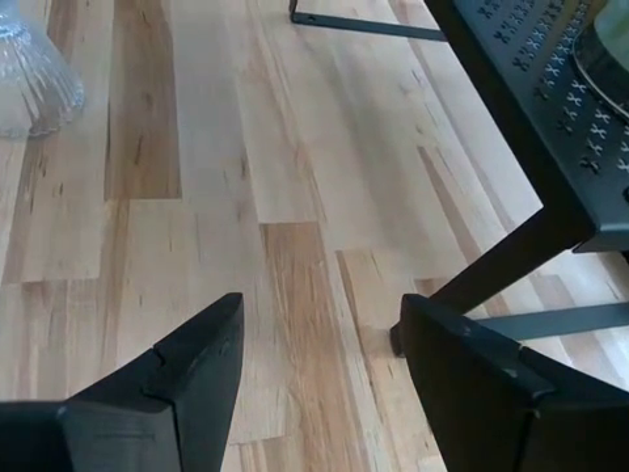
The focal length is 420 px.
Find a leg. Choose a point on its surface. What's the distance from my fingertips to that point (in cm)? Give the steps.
Where the fingertips would meet: at (328, 309), depth ~ 10.9 cm
Leg: at (539, 240), depth ~ 13.5 cm
Forward = object depth - fingertip depth = 13.5 - 10.9 = 2.6 cm
Right of the fingertips ~ 7.0 cm
Down from the fingertips ~ -1.8 cm
Total distance = sqrt(forward**2 + right**2 + down**2) = sqrt(2.6**2 + 7.0**2 + (-1.8)**2) = 7.7 cm
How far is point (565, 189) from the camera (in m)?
0.125
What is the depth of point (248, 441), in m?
0.193
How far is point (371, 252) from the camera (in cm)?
26.6
